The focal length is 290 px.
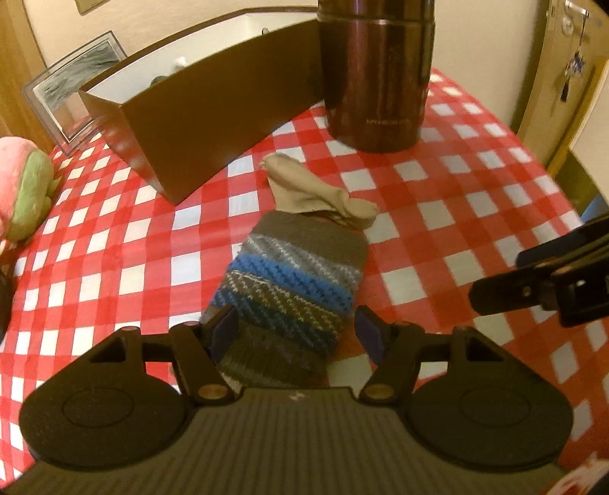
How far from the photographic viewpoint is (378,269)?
20.3 cm

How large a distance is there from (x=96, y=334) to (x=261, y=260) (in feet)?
0.533

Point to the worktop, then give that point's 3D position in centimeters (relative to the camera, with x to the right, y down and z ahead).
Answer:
(475, 198), at (16.7, -4.2, 23.0)

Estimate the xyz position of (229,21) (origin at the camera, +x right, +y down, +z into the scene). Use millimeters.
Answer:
(-126, -402, 391)

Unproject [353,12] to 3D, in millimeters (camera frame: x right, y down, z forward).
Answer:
(43, -182, 167)

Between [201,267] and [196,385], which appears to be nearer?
[196,385]

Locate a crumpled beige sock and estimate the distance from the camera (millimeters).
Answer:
[307, 188], 206 millimeters

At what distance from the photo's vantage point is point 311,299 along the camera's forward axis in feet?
0.567

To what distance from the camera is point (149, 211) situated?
0.264 m

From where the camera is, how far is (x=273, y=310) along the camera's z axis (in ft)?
0.564

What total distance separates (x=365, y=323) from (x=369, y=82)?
0.204 meters

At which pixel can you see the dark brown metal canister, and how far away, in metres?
[375, 72], 0.206 metres

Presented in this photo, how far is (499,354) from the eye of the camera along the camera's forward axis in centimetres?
6.6

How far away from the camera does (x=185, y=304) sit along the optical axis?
0.202m

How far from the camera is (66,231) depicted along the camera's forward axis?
10.44 inches

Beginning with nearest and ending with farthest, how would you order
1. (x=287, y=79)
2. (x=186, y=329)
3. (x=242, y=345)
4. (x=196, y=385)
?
(x=196, y=385), (x=186, y=329), (x=242, y=345), (x=287, y=79)

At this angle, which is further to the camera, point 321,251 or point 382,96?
point 382,96

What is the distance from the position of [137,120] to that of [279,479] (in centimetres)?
23.5

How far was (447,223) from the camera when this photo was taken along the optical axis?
219mm

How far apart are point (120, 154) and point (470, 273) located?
16.46 inches
